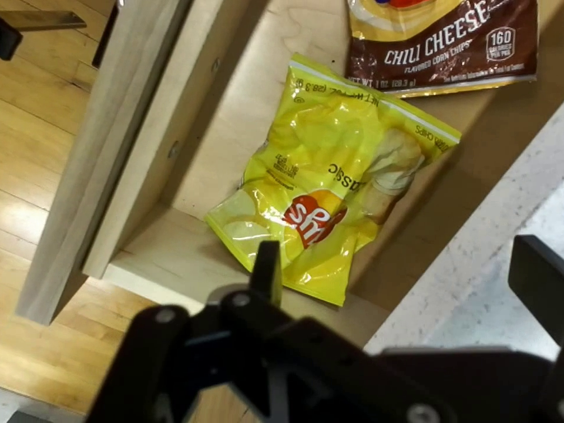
Compared to the point at (171, 127), how much farther from the lens is the point at (53, 101)? Give it in centimeters.

81.8

what depth is the point at (513, 61) at
Give it in centimeters.

26.3

Is the point at (238, 248) farther from the camera than the point at (130, 110), or is it the other way around?

point at (238, 248)

Please estimate how far the point at (513, 61) lies from the point at (543, 132). Give it in centimeters.

10.4

How long would a straight line from the point at (425, 288) to the point at (171, 127) be? Give it in centimeters.

15.2

